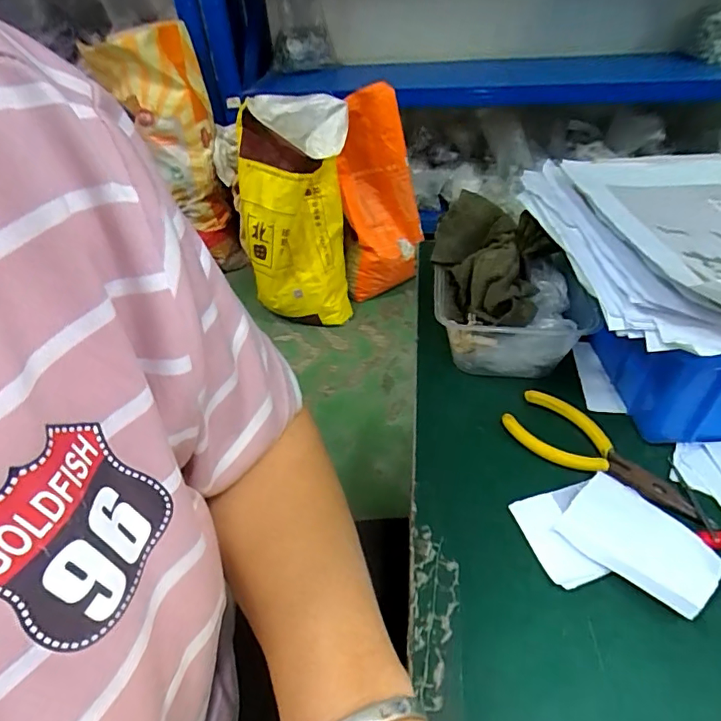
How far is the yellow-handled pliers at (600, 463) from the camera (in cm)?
31.5
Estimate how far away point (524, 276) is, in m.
0.35
